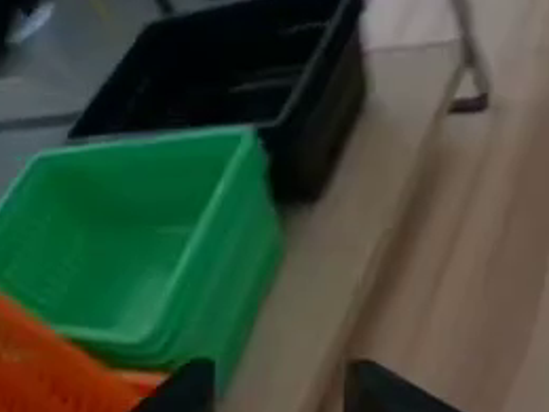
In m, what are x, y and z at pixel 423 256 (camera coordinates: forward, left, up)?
(0.365, -0.078, -0.027)

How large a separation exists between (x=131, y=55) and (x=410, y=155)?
190 mm

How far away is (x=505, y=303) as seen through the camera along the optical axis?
0.325m

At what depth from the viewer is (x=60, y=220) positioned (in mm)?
374

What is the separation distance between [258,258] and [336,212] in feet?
0.181

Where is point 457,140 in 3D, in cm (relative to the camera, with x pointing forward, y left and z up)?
(41.4, -10.6, 3.7)

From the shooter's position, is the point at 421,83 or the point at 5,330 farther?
the point at 421,83

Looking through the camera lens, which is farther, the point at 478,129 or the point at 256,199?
the point at 478,129

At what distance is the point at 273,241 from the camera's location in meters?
0.326

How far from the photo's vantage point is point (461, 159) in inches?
15.81

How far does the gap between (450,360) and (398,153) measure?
0.108m

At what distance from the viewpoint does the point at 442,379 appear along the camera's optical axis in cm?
31.1

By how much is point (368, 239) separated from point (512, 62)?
185mm

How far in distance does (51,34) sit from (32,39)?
173mm

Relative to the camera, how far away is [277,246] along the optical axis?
1.079ft

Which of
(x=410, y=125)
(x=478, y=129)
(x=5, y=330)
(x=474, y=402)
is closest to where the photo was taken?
(x=5, y=330)

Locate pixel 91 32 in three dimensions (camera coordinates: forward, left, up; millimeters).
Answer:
(3216, 851, 799)

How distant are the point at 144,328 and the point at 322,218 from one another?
0.414 feet

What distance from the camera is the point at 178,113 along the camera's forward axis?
0.442 meters

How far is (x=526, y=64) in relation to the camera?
1.431 ft

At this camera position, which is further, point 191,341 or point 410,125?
point 410,125

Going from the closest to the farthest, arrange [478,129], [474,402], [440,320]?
[474,402]
[440,320]
[478,129]

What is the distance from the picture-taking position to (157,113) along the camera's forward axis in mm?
437
